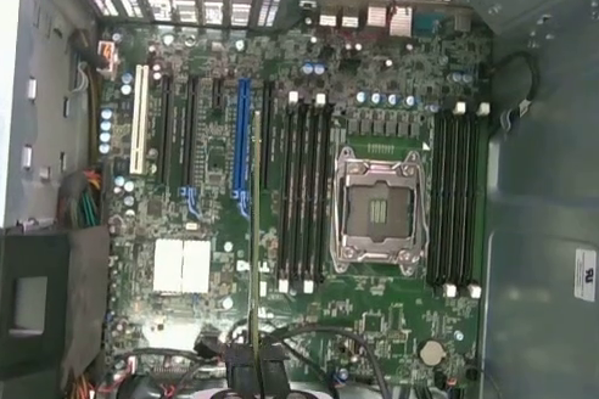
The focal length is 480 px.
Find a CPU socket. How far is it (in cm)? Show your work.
Pixel: (376, 195)
Edge pixels: (377, 261), (382, 160)
Span in the image = sqrt((382 - 377)**2 + (261 - 160)**2) = 101 px
Real span ~ 8.3 cm
Depth = focal length * real span / span in the image = 480 * 8.3 / 101 = 39.4 cm
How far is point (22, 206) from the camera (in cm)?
26.6
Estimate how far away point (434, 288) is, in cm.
39.2
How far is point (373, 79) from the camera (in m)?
0.399
